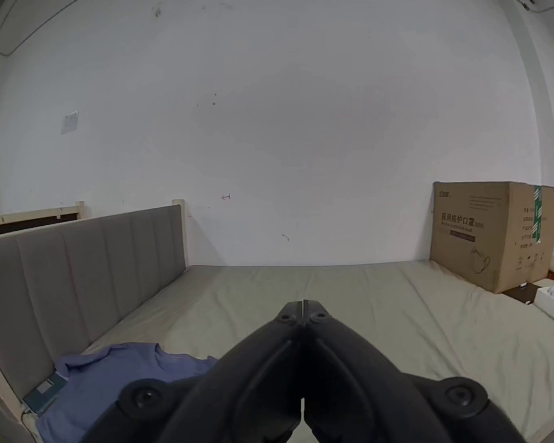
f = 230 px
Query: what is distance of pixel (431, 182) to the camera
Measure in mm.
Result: 1167
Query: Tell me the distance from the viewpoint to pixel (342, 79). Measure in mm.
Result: 1110
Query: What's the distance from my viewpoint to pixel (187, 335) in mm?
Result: 611
